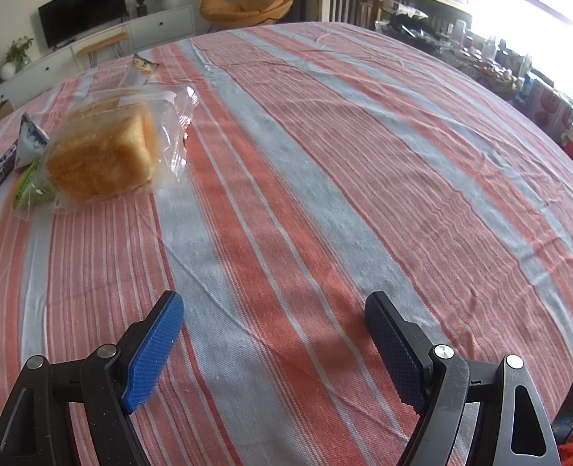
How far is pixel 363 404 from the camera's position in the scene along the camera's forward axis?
96mm

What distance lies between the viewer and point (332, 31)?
0.46m

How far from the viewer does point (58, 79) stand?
1.60 metres

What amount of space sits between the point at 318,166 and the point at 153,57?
40.1cm

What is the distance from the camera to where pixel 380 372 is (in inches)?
4.10

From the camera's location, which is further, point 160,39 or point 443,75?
point 160,39

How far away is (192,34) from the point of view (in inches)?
80.38

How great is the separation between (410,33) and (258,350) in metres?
0.88

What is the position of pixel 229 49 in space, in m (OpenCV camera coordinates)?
(-0.085, -0.287, 0.356)

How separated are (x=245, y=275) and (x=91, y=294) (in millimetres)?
87

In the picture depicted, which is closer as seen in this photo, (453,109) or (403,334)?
(403,334)

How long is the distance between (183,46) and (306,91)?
317 mm

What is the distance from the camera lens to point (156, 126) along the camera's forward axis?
15.7cm

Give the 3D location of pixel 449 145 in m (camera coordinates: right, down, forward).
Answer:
(0.149, -0.077, 0.209)

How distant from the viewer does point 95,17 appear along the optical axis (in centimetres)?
148.6

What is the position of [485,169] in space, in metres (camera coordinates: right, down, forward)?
(0.176, -0.053, 0.191)

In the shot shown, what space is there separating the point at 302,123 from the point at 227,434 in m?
0.22

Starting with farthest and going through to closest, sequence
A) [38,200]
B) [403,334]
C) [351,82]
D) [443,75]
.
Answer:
[443,75], [351,82], [38,200], [403,334]

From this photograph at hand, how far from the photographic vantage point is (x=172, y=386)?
9.7 centimetres

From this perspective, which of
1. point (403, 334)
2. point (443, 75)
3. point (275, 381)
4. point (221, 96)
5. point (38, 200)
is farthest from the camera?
point (443, 75)

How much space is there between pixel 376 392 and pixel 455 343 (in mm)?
48

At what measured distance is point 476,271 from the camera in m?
0.13

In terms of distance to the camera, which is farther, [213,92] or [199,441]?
[213,92]
